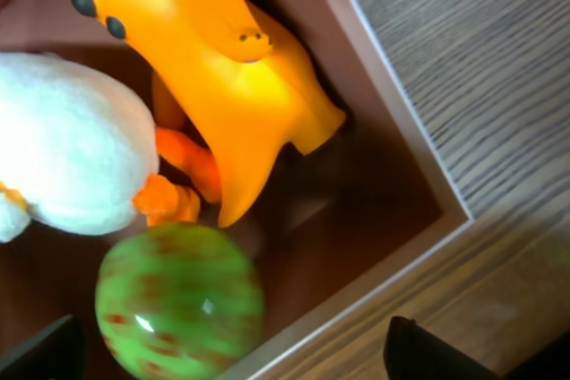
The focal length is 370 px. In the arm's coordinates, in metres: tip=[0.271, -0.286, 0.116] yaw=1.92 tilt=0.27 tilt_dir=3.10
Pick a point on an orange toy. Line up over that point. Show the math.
Orange toy: at (227, 58)
Spot straight below the gripper: (215, 222)
Error right in the picture: about 0.002 m
Error up in the picture: about 0.078 m
Picture right, in the arm's axes = (cos(yaw), sin(yaw)) = (cos(1.92), sin(1.92)) = (-0.342, 0.940)
Picture up, in the arm's axes = (-sin(yaw), cos(yaw)) = (-0.940, -0.342)
Move = error right * picture right + error up * picture up = 0.002 * (-0.342, 0.940) + 0.078 * (-0.940, -0.342) = (-0.074, -0.025) m
New position = tip + move = (0.271, -0.286) + (-0.074, -0.025) = (0.197, -0.311) m
Length of the move = sqrt((-0.074)^2 + (-0.025)^2) = 0.078 m
Lined up already (within 0.02 m)? 0.078 >= 0.02, so no
